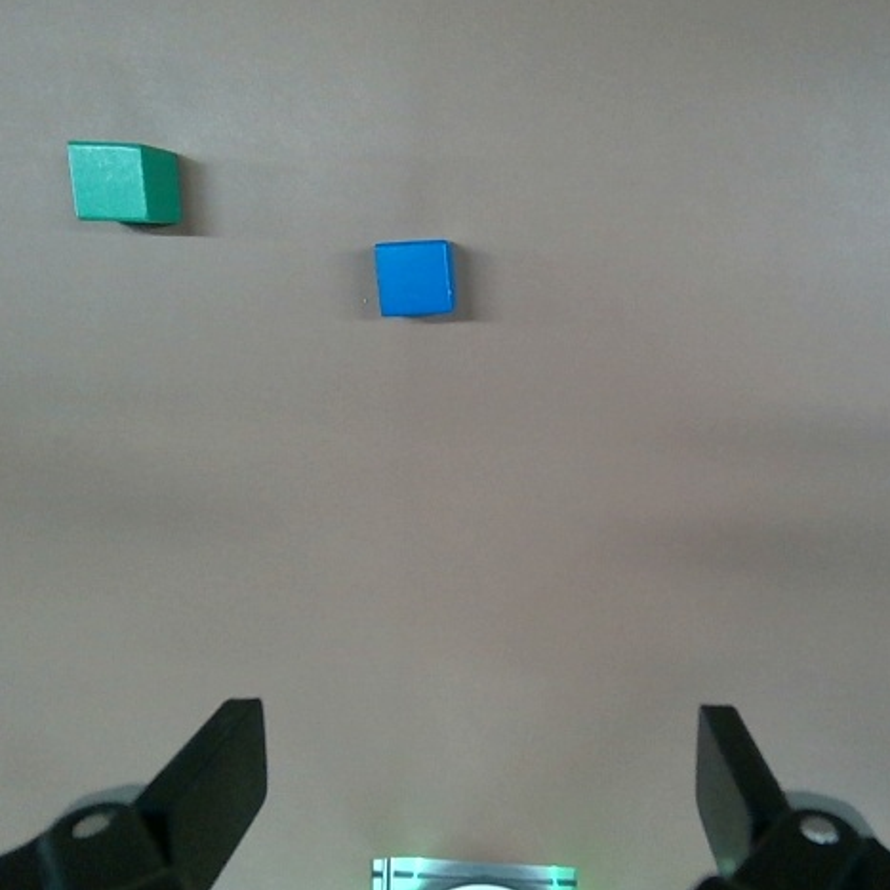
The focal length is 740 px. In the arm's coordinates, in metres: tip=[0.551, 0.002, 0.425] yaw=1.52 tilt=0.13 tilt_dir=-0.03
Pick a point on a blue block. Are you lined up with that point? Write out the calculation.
Blue block: at (416, 277)
Where the gripper would land: (517, 396)
Offset right in the image ≈ -0.069 m
Offset up in the image ≈ 0.092 m
Image right, in the arm's axes = (cos(yaw), sin(yaw)) = (cos(1.52), sin(1.52)) = (0.051, 0.999)
Image up, in the arm's axes = (-sin(yaw), cos(yaw)) = (-0.999, 0.051)
Move = offset right * image right + offset up * image up = -0.069 * (0.051, 0.999) + 0.092 * (-0.999, 0.051) = (-0.095, -0.064) m
Goal = tip + move = (0.551, 0.002) + (-0.095, -0.064) = (0.456, -0.062) m
Distance to move = sqrt((-0.095)^2 + (-0.064)^2) = 0.115 m
Lined up (within 0.02 m)? 0.115 >= 0.02, so no
